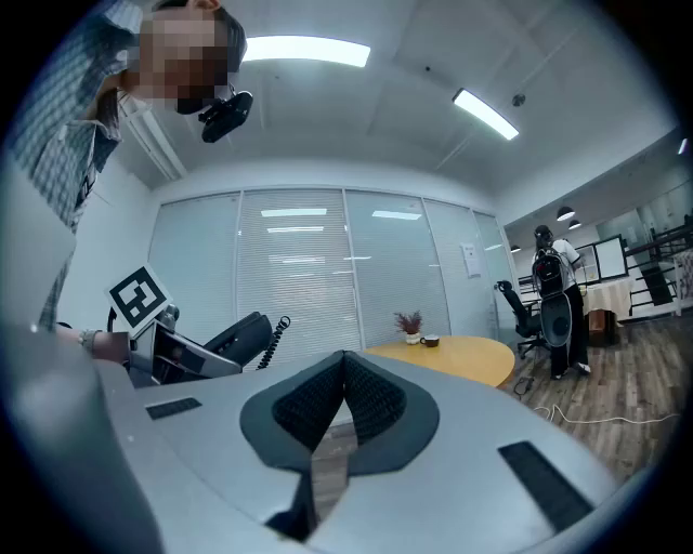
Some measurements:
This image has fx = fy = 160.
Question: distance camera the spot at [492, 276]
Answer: 1.99 m

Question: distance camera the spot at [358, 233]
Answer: 1.59 m

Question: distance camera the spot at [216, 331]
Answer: 1.11 m

